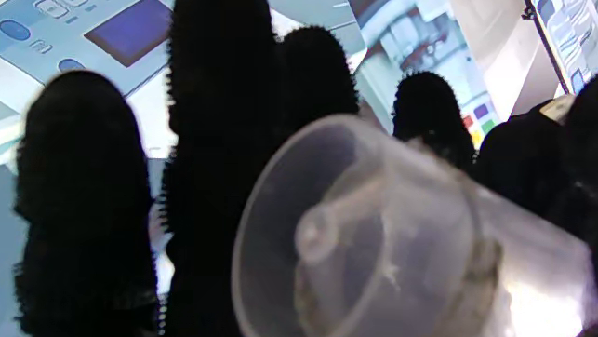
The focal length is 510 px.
How far back from the lens is pixel (450, 78) (m)? Tell me briefly.
Answer:
The depth of pixel (450, 78) is 1.29 m.
So how far is pixel (537, 3) from pixel (505, 45) (m)? Tell me briefly.
Answer:
The estimated distance from pixel (505, 45) to pixel (537, 3) is 0.16 m.
How much farther from the viewer is pixel (505, 45) than pixel (440, 28) (m)? Use a full sentence.
Answer:
The camera's distance to pixel (505, 45) is greater than its distance to pixel (440, 28) by 0.31 m.
Which is nearer to us in this shot, pixel (394, 26) or pixel (537, 3)? Use a full sentence.
Answer:
Weighing pixel (394, 26) against pixel (537, 3) for camera distance, the nearer is pixel (394, 26).
Estimate depth: pixel (532, 32). Measure in m. Tell me briefly.
Answer:
Judging by eye, pixel (532, 32) is 1.61 m from the camera.
